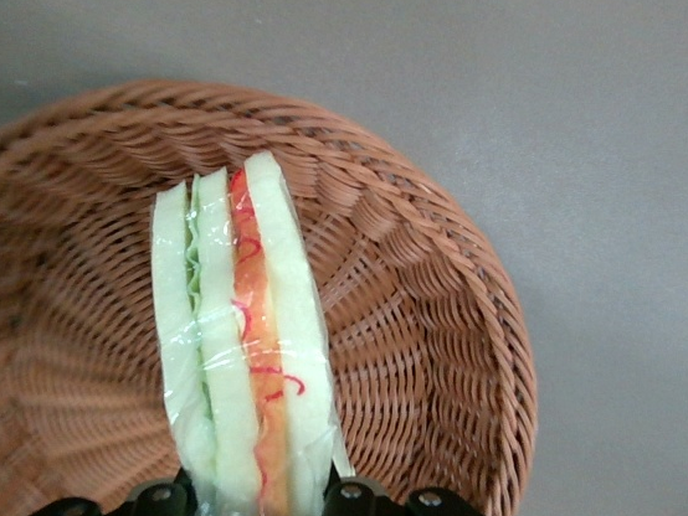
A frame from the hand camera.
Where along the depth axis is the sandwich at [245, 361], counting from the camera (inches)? 4.9
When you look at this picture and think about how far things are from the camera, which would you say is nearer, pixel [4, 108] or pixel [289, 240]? pixel [289, 240]
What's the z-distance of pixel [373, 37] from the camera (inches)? 8.8
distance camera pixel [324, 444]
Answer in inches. 4.9
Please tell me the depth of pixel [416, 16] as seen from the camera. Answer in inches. 8.8
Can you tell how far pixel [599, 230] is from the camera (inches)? 9.8
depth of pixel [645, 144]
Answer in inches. 9.5
